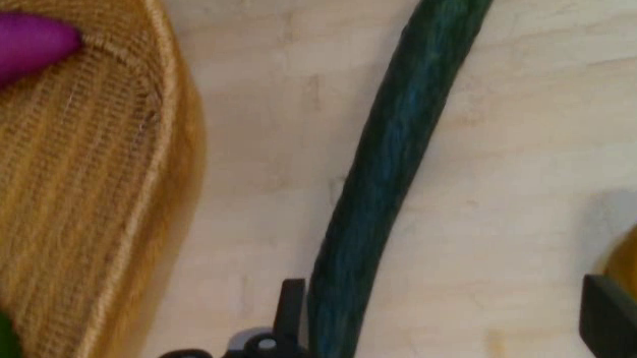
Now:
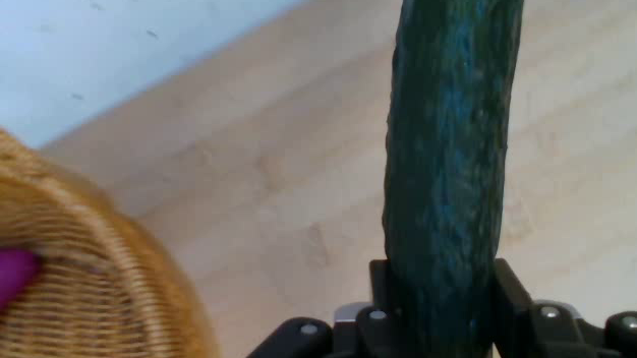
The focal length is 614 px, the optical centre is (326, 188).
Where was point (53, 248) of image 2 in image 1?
[94, 37]
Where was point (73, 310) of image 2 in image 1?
[95, 90]
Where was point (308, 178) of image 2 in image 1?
[321, 38]
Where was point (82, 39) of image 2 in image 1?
out of view
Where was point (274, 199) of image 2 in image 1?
[288, 48]
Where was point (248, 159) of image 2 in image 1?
[277, 11]
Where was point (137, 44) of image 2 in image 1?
out of view
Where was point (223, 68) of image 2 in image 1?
out of view
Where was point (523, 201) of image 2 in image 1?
[485, 97]
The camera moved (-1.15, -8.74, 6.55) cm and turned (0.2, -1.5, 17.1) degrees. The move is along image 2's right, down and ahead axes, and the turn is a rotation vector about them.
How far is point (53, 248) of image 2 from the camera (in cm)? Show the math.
Same point in image 1: (94, 37)
Lens distortion: small
Without the rotation = (94, 37) rotated by (-0.2, 1.5, -17.1) degrees = (79, 112)
Parallax in y = 112 - 248 = -136 px
Pixels from centre = 112 - 188 = -76 px
Depth = (focal length × move down - pixels from centre × move ahead) / parallax = (614 × (-8.74) - (-76) × 6.55) / (-136) = (-5366.36 - (-497.8)) / (-136) = -4868.56 / (-136) = 35.8 cm
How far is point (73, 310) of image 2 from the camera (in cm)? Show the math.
Same point in image 1: (95, 90)
Lens distortion: small
Without the rotation = (95, 90) rotated by (-0.2, 1.5, -17.1) degrees = (95, 162)
Parallax in y = 162 - 310 = -148 px
Pixels from centre = 162 - 188 = -26 px
Depth = (focal length × move down - pixels from centre × move ahead) / parallax = (614 × (-8.74) - (-26) × 6.55) / (-148) = (-5366.36 - (-170.3)) / (-148) = -5196.06 / (-148) = 35.1 cm
